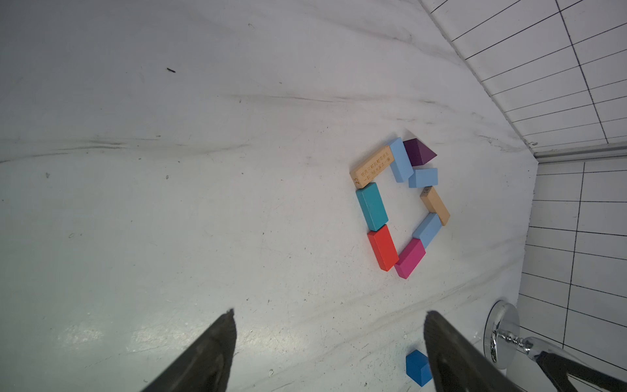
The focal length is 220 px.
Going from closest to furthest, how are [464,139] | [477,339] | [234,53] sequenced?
[234,53] < [464,139] < [477,339]

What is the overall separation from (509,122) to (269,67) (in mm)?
665

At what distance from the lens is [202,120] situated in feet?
0.70

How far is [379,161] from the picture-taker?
0.32 metres

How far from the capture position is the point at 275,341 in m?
0.26

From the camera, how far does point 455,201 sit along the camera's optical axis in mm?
455

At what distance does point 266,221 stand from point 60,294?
0.17 metres

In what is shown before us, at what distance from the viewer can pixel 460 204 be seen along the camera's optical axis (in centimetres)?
46.6

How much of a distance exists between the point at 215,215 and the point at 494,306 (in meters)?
0.68

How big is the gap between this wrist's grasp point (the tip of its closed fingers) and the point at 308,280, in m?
0.19

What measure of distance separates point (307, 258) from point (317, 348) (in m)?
0.12

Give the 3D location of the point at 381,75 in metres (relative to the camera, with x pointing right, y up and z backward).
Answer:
(0.096, 0.174, -0.340)

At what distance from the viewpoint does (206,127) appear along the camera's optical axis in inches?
8.52

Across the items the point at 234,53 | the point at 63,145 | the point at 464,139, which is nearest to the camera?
the point at 63,145

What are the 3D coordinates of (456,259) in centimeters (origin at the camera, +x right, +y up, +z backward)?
(28.6, -12.5, -46.2)

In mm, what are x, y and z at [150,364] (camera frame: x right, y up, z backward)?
(-153, -142, -197)

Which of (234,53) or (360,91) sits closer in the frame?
(234,53)

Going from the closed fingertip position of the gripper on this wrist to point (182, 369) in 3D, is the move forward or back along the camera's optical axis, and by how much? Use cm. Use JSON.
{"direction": "back", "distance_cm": 2.9}

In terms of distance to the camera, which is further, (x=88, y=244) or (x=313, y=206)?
(x=313, y=206)

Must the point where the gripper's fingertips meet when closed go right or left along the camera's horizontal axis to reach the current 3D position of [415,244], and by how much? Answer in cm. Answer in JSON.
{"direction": "right", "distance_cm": 16.0}

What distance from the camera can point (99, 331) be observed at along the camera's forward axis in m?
0.18

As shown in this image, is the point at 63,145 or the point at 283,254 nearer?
the point at 63,145

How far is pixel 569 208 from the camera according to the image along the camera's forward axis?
0.62 m

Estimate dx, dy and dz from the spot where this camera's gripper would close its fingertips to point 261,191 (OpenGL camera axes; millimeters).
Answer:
(-65, 54, -151)

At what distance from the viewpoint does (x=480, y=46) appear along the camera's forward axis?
44.0 cm

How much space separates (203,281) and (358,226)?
0.20m

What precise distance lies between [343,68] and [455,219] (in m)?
0.36
